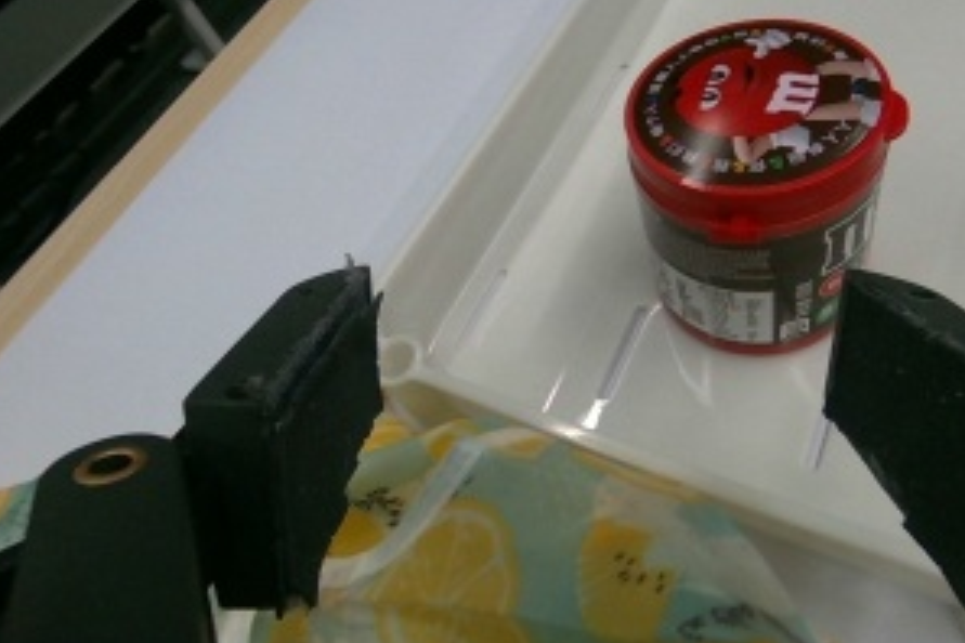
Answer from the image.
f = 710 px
The round red-lidded tin at pixel 765,112 less wide than 1.4 in? Write 1 for yes and 0 for no. Answer: 0
When you look at this picture and think about how far things are from the camera, which would you say is nearer, the round red-lidded tin at pixel 765,112 or the lemon-print cloth bag at pixel 521,550? Reply in plain English. Answer: In the comparison between the round red-lidded tin at pixel 765,112 and the lemon-print cloth bag at pixel 521,550, the closer to the camera is the lemon-print cloth bag.
